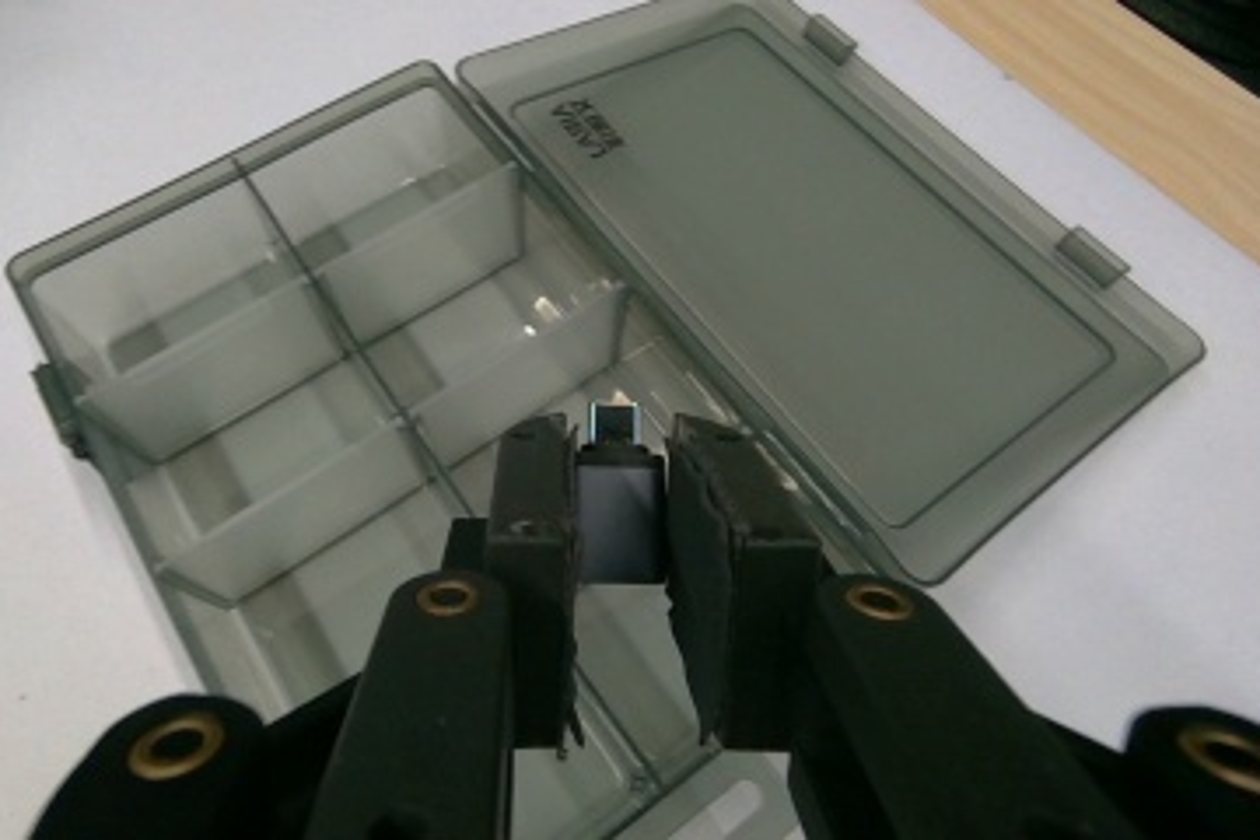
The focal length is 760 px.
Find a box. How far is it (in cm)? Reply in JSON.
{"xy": [670, 222], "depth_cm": 24.4}
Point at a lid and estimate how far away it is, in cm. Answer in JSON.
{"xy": [943, 341], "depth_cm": 22.5}
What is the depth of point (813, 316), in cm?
22.9
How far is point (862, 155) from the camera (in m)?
0.25
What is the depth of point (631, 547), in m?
0.09
